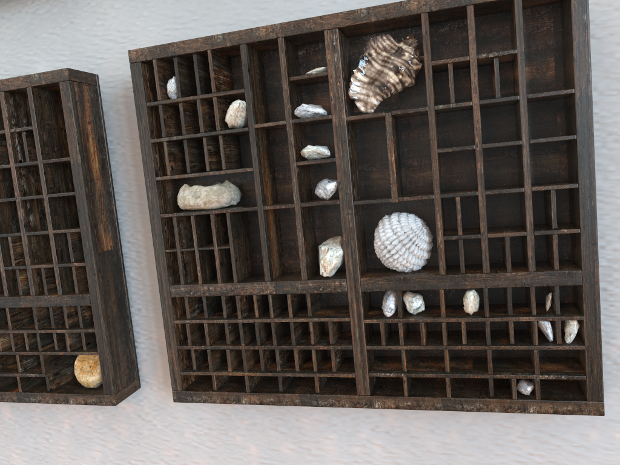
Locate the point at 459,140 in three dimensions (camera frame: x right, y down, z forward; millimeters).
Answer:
(158, -94, 567)

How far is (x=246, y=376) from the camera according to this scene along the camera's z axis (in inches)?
24.2

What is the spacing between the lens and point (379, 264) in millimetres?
608

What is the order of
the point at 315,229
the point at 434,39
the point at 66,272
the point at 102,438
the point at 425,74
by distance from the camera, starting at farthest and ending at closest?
the point at 102,438, the point at 66,272, the point at 315,229, the point at 434,39, the point at 425,74

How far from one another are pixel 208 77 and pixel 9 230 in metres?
0.34

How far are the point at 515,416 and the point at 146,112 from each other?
533 mm

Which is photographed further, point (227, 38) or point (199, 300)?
point (199, 300)

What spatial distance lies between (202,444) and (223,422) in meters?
0.05

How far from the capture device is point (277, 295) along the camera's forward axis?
2.00 ft

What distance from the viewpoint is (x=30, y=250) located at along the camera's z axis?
0.68 metres

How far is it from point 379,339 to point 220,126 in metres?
0.29

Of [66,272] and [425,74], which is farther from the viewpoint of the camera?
[66,272]

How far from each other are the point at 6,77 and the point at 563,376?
0.79 metres

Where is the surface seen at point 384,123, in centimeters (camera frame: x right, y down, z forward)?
(8, -11, 59)

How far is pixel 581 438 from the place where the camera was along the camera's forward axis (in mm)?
577

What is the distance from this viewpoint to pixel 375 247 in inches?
22.2

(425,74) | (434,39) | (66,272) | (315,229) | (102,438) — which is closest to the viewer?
(425,74)

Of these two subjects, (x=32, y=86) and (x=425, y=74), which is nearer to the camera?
(x=425, y=74)

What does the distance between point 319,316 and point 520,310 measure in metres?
0.21

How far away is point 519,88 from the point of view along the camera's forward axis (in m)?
0.50

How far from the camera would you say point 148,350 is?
717 millimetres

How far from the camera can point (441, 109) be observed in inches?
20.4

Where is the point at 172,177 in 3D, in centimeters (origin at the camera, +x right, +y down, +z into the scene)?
(-15, -6, 61)
